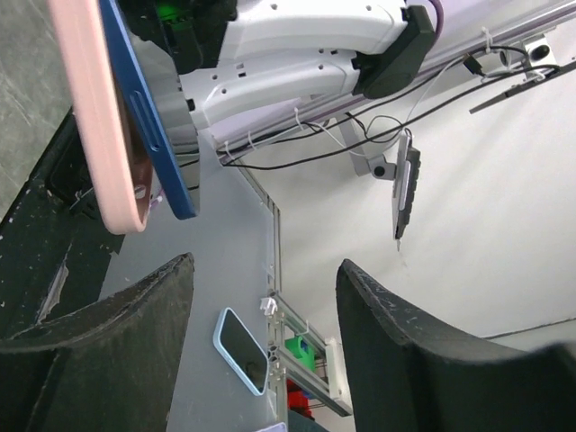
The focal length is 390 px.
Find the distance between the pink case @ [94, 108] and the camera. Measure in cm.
11.0
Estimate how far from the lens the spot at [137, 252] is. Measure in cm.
48.9
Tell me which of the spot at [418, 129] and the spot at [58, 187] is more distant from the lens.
spot at [418, 129]
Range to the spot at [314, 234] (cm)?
137.8
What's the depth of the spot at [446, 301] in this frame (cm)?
191.0
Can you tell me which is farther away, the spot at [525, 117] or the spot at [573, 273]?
spot at [573, 273]
